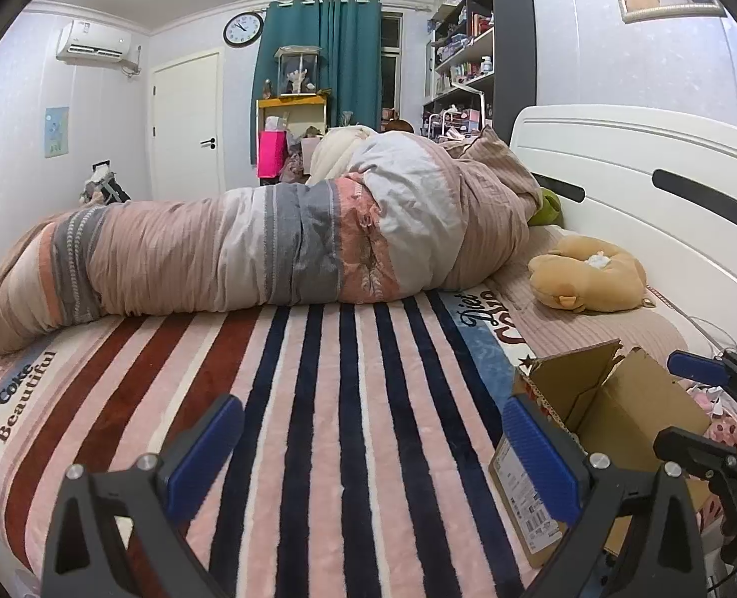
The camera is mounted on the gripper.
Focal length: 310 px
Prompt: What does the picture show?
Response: A bed with striped bedding, a bunched-up duvet, a tan plush item and an open cardboard box, seen past blue-padded gripper fingers.

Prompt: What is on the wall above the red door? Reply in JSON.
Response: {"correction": "The door is white, not red", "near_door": "a round clock is on the wall to its right, and an air conditioner to its left"}

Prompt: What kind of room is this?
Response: It is a bedroom.

Prompt: does the striped blanket at (325, 393) sit closer to the lens than the surface at (250, 340) does
(Y/N)
Response: Y

Prompt: camera to the tan plush toy at (590, 280) distance pls
Use cm. Round it.
Response: 47 cm

Prompt: The rolled striped duvet at (285, 248) is less than 100 cm from camera, true? (Y/N)
Response: Y

